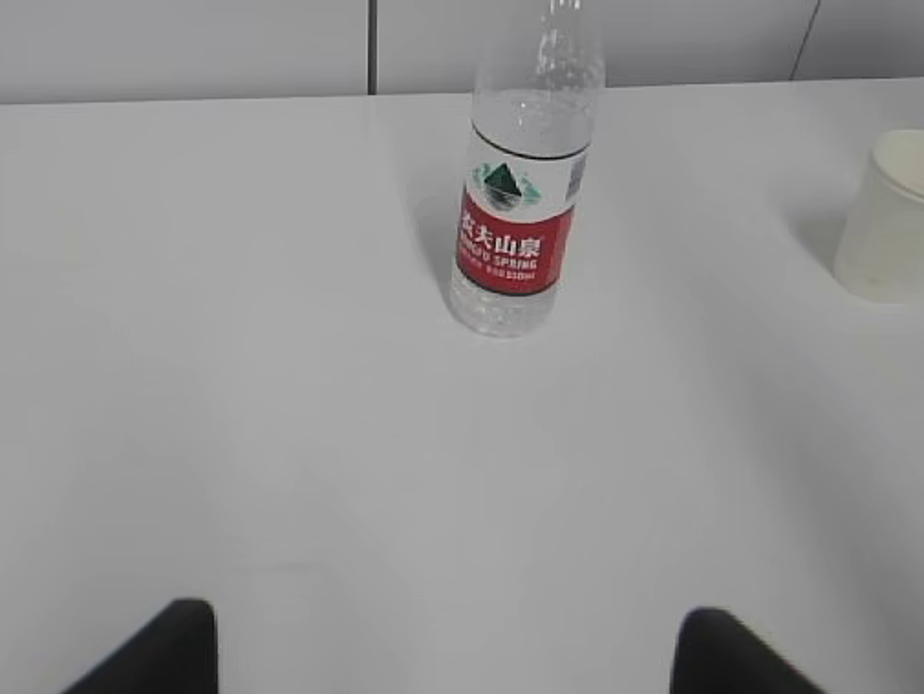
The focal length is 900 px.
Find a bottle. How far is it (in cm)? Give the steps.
Pixel: (540, 72)
Opposite edges: (468, 159), (582, 173)
Size in pixels = sqrt((582 - 468)^2 + (173 - 159)^2) = 115 px
Actual size: about 5.9 cm
Distance from the camera = focal length * actual size / size in pixels = 900 * 5.9 / 115 = 46.2 cm
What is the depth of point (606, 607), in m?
0.406
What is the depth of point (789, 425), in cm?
49.2
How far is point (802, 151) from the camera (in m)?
0.697
